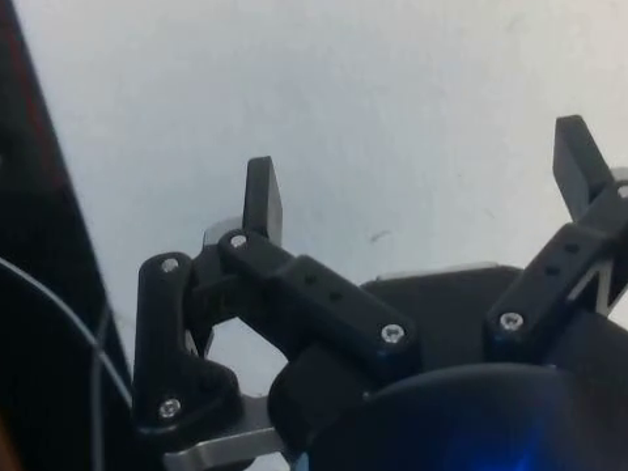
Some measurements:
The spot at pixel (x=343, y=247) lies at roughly 569 mm from the camera.
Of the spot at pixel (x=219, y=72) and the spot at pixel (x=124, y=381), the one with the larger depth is the spot at pixel (x=124, y=381).
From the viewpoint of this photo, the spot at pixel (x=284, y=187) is 548 mm away.
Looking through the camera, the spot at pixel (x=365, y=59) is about 476 mm away.
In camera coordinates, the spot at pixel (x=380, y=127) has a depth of 502 mm.
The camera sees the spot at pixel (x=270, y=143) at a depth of 528 mm.
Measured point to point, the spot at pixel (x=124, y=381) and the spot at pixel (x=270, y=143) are 337 mm apart.
